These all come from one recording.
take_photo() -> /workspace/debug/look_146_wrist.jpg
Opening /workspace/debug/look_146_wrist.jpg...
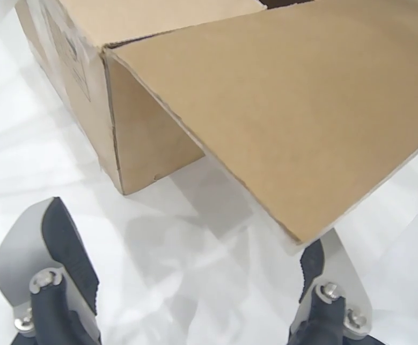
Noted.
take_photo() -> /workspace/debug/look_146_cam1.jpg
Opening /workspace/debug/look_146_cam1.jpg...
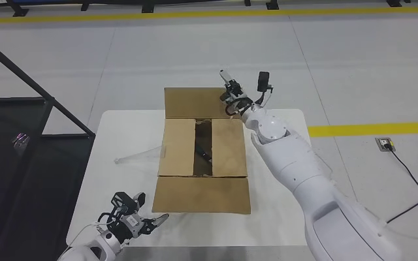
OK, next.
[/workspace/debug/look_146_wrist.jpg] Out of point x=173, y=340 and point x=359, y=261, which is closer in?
point x=173, y=340
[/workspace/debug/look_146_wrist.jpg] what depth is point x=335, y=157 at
3.9 inches
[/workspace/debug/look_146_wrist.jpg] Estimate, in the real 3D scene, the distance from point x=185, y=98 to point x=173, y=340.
7.9 inches
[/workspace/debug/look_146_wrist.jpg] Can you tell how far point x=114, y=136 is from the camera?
7.0 inches
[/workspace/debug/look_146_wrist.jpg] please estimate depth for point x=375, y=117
4.7 inches
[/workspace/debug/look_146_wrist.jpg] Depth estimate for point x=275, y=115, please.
4.3 inches
